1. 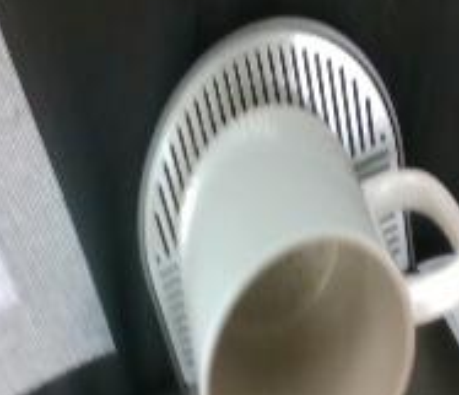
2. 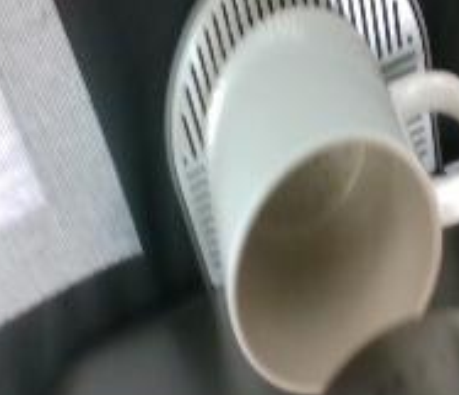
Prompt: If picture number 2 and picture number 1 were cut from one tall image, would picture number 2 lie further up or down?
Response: down

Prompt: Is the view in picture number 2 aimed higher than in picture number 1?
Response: no

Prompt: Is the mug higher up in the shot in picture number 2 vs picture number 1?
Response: yes

